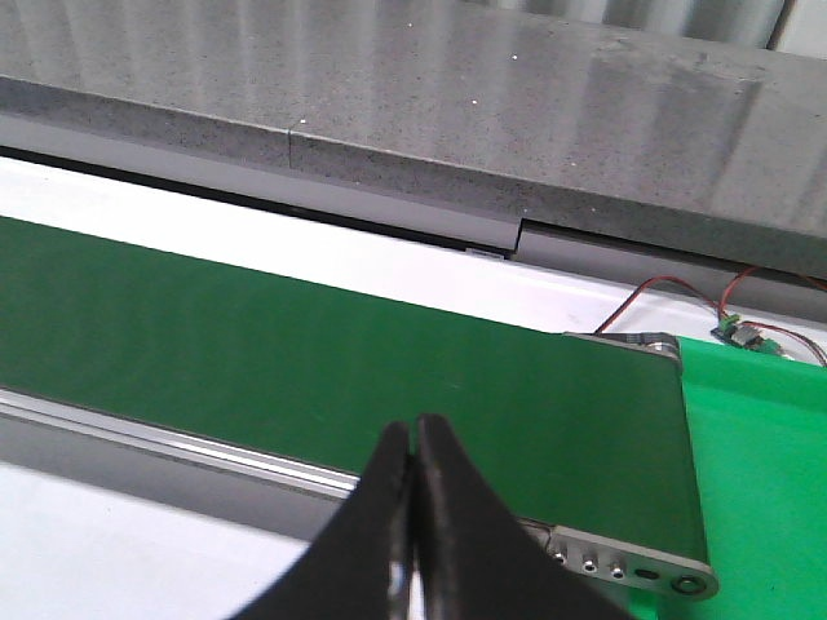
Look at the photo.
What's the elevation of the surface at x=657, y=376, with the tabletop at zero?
6.9 cm.
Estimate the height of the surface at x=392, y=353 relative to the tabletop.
6.9 cm.
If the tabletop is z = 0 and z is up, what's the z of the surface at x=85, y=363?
7.1 cm.
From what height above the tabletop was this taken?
34.7 cm.
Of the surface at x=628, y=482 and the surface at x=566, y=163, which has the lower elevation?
The surface at x=628, y=482.
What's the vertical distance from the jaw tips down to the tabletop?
25.1 cm.
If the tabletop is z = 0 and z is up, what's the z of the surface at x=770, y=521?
0.0 cm.
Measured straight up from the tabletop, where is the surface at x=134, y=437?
6.3 cm.
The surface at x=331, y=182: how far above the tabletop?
4.8 cm.
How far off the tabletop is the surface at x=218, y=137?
7.7 cm.
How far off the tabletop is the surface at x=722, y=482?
0.0 cm.
